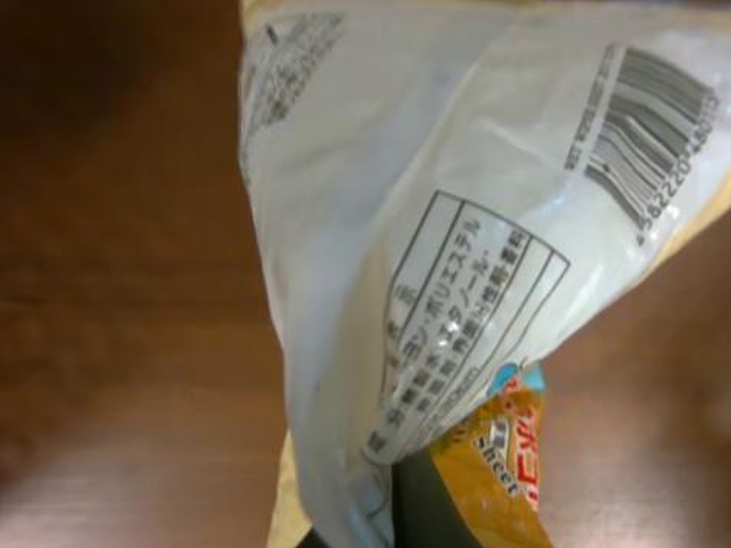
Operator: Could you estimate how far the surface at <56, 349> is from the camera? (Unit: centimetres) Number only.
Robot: 36.8
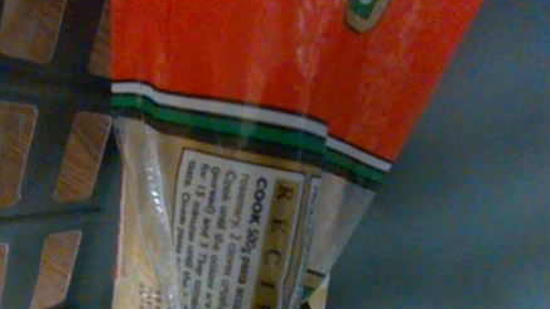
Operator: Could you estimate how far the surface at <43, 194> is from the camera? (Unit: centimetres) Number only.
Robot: 10.2
